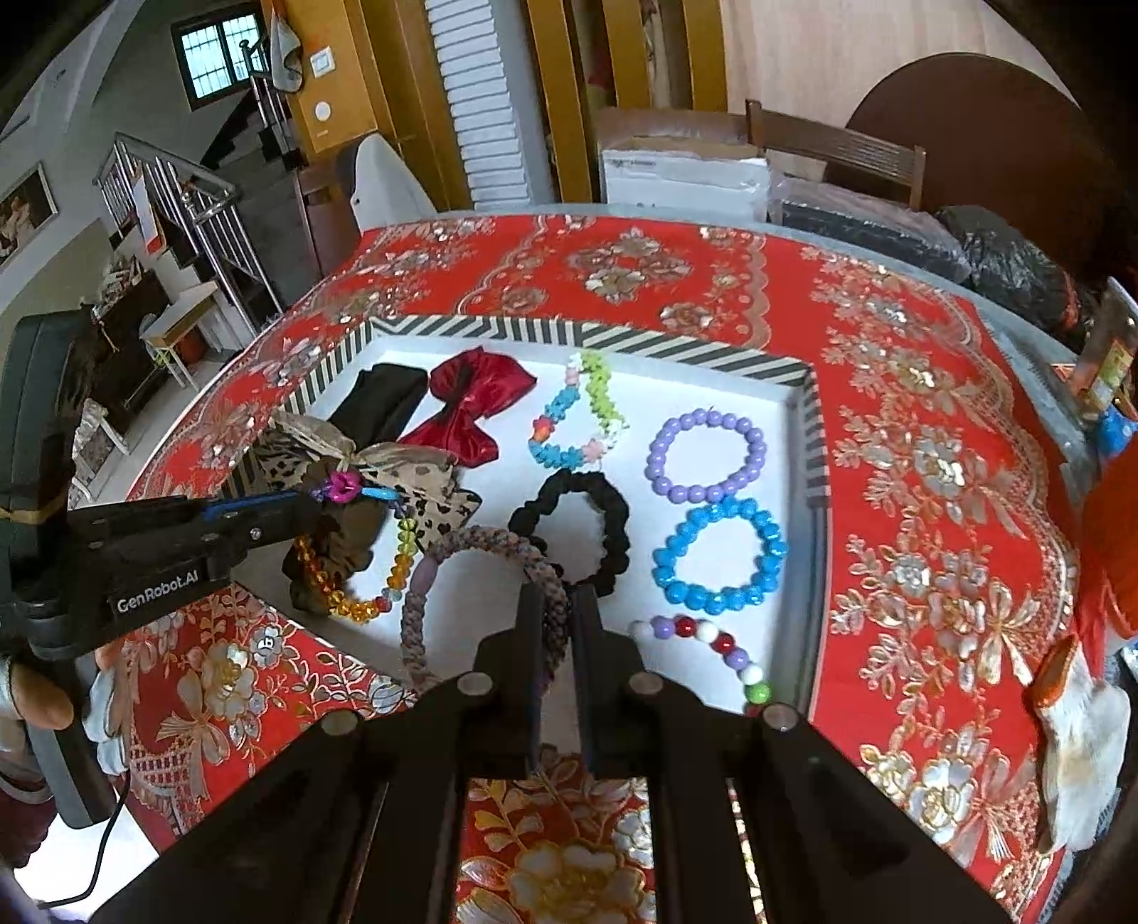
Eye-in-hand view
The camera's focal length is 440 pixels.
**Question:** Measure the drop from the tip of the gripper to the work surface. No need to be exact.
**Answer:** I'd estimate 6 centimeters.

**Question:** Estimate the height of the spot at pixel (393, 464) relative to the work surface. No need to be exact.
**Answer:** Its height is 3 centimeters.

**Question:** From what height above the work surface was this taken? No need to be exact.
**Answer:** It's 19 centimeters up.

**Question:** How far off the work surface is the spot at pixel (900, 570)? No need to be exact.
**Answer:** It's 0 centimeters up.

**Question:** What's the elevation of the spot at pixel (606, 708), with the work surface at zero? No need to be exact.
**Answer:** It's 10 centimeters up.

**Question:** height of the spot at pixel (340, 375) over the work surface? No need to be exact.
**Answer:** It's 2 centimeters up.

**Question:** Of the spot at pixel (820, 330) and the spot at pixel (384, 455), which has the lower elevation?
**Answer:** It's the spot at pixel (820, 330).

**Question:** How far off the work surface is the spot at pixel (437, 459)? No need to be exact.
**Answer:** Its height is 3 centimeters.

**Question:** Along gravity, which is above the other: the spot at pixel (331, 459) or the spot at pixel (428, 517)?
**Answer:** It's the spot at pixel (331, 459).

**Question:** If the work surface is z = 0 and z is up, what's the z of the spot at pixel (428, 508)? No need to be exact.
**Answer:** Its height is 2 centimeters.

